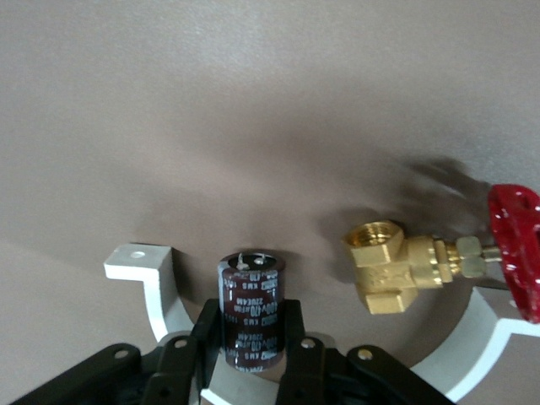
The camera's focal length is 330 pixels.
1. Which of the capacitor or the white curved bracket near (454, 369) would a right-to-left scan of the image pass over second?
the capacitor
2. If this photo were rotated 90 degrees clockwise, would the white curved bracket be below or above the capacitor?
below
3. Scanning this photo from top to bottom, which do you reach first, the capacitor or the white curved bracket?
the capacitor
